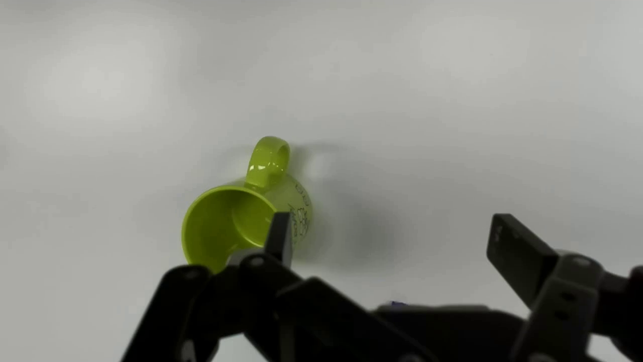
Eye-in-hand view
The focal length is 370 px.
* **mug pixel:** (299, 201)
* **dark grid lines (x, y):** Not visible.
